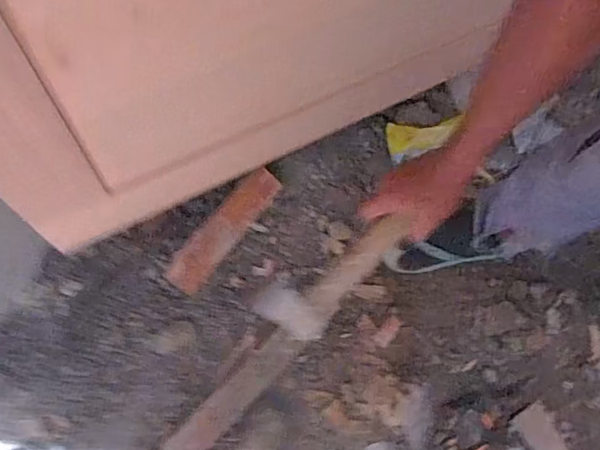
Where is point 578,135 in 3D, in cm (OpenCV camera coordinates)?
(28.1, -9.1, 53.7)

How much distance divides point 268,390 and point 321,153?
0.469 m

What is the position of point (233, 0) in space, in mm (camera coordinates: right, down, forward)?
(-72, -239, 512)

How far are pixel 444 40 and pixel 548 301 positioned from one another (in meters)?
0.514

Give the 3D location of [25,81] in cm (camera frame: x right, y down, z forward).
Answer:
(-25.7, -13.5, 42.5)

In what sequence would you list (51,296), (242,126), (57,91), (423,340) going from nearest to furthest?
1. (57,91)
2. (242,126)
3. (51,296)
4. (423,340)

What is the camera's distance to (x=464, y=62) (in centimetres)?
95.4

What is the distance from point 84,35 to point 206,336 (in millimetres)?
591

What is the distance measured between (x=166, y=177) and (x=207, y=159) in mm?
73

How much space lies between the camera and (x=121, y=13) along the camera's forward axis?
1.441ft

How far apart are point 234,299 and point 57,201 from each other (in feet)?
1.292

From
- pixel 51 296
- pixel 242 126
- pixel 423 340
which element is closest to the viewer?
pixel 242 126

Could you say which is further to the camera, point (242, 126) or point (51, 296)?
point (51, 296)

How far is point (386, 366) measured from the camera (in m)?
0.908

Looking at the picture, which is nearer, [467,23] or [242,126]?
[242,126]

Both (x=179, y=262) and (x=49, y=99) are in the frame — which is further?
(x=179, y=262)

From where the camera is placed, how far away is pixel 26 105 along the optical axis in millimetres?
450

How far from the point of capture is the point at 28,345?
80.6 cm

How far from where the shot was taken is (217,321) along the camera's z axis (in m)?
0.885

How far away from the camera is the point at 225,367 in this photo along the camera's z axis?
866 millimetres

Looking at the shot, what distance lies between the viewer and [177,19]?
1.603 feet

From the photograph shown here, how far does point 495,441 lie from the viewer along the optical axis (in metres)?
0.882
